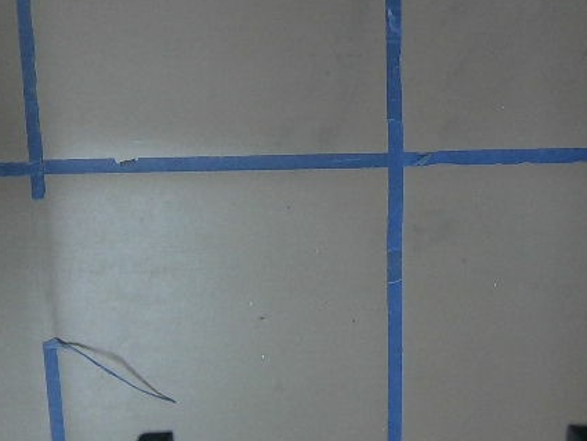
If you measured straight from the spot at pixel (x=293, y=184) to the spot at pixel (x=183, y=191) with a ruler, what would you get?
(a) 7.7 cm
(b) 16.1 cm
(a) 7.7 cm

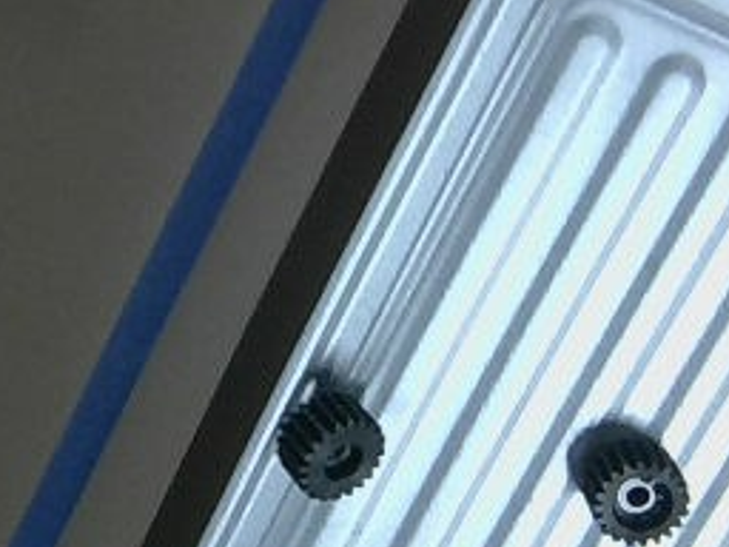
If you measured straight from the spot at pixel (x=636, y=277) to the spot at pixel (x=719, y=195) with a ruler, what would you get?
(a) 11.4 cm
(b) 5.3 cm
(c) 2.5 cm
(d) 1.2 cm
(c) 2.5 cm

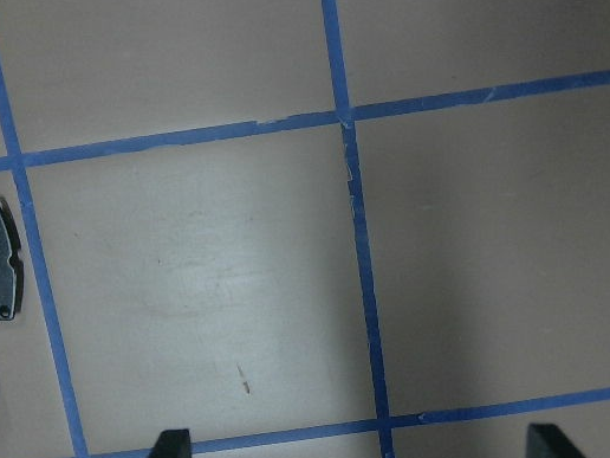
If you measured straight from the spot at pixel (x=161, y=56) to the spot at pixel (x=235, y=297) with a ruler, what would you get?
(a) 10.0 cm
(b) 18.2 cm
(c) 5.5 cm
(b) 18.2 cm

